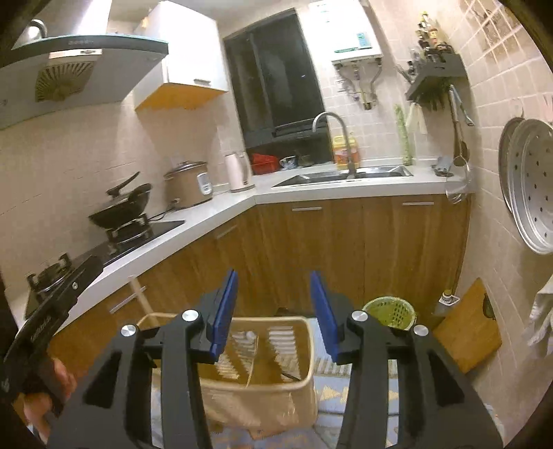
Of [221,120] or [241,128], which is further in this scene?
[241,128]

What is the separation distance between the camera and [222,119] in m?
1.400

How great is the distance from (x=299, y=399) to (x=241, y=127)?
177.8 cm

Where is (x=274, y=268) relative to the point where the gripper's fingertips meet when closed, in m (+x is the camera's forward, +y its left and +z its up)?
(1.057, 0.008, -0.205)

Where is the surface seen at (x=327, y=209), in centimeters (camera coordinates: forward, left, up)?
(91.8, -22.7, 7.1)

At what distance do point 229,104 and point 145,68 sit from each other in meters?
0.858

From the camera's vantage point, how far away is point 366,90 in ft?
3.487

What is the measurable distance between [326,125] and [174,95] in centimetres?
100.5

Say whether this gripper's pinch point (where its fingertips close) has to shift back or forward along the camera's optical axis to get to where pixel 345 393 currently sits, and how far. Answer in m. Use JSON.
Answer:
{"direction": "forward", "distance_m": 0.072}

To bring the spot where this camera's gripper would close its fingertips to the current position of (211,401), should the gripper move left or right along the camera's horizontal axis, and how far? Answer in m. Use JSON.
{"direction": "left", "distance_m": 0.054}

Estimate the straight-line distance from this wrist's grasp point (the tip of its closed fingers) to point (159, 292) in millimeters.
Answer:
612

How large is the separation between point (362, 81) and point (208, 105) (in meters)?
1.080

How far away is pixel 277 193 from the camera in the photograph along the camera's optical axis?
991mm

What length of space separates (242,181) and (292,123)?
618 millimetres

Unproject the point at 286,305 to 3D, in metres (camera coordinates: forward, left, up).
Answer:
(1.268, -0.066, -0.500)

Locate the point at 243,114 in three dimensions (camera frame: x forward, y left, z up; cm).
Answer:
(158.2, 26.7, 92.1)

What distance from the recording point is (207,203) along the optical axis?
1093 millimetres

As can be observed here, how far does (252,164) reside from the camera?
5.300 ft

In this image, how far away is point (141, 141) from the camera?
1029 mm

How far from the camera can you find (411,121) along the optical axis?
0.714 m

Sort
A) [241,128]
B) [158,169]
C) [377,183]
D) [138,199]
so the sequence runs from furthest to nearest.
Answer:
[241,128]
[158,169]
[377,183]
[138,199]

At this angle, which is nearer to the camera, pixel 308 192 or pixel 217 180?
pixel 308 192

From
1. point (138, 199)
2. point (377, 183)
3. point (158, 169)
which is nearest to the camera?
point (138, 199)

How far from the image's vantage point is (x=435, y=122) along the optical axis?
32.46 inches

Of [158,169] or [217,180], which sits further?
[217,180]

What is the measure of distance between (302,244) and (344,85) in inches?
41.80

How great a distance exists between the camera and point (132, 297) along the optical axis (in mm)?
487
